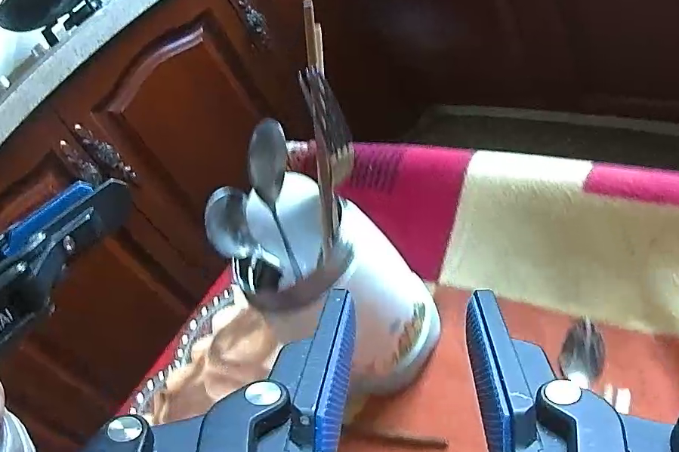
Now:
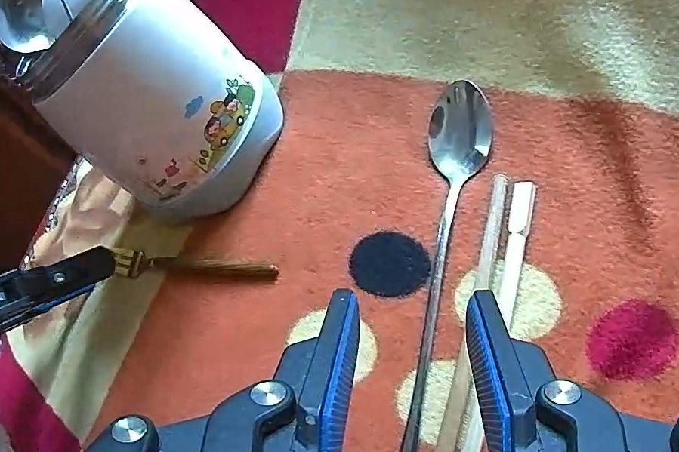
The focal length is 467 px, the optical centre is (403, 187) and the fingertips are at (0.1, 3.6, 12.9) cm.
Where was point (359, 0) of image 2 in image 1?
[506, 239]
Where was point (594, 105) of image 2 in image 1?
[670, 339]
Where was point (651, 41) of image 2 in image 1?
out of view
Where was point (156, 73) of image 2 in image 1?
[373, 305]
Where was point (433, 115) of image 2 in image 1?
[565, 342]
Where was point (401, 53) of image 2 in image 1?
[538, 287]
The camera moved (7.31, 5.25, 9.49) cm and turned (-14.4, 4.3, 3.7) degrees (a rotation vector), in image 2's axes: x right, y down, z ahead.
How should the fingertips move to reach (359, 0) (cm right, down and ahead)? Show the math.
In image 1: (506, 239)
Lens distortion: too large to triangulate
Estimated depth ≈ 24.1 cm
Right of the camera ≈ -2.4 cm
Down from the camera ≈ -10.3 cm
From the fingertips = (right, down, depth) − fingertips = (-2.4, -10.3, 24.1) − (0.1, 3.6, 12.9) = (-2.5, -13.9, 11.2) cm
Would closing now pinch that exact spot? no
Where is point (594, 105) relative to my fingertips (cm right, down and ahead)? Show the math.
In image 1: (670, 339)
Lens distortion: too large to triangulate
Estimated depth ≈ 17.6 cm
Right of the camera ≈ 7.7 cm
Down from the camera ≈ -3.3 cm
From the fingertips = (right, down, depth) − fingertips = (7.7, -3.3, 17.6) − (0.1, 3.6, 12.9) = (7.6, -6.9, 4.7) cm
Would closing now pinch that exact spot? no
